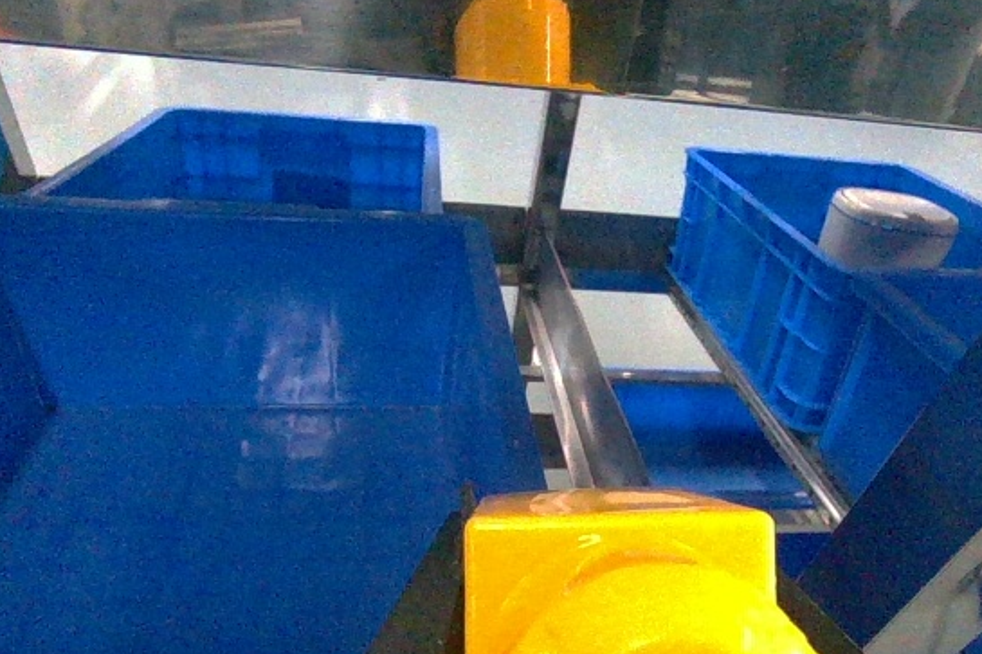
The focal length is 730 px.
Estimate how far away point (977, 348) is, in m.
0.20
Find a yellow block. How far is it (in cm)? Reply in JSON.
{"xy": [629, 653], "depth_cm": 6.1}
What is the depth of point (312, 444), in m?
0.57
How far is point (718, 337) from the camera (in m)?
0.86
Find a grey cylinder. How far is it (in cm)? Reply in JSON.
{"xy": [891, 227], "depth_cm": 82.5}
